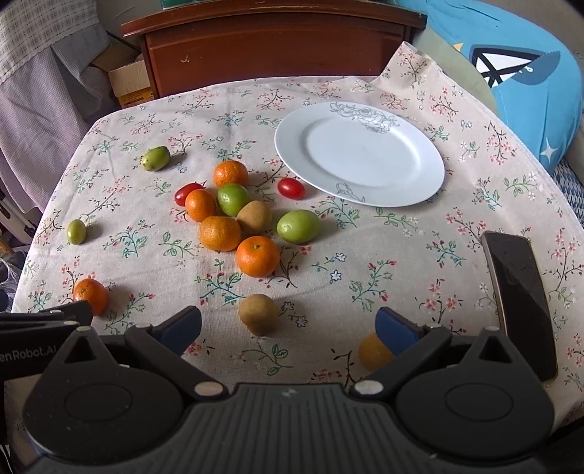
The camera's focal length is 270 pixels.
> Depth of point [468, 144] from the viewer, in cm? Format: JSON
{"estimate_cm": 28.5}
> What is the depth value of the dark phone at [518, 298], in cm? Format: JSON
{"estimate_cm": 18.3}
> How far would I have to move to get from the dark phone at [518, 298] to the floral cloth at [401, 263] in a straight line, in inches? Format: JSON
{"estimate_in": 5.1}
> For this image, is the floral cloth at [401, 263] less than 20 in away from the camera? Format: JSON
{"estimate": true}
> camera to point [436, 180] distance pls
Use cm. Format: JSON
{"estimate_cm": 26.2}
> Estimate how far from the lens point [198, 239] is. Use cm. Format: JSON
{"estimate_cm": 23.0}
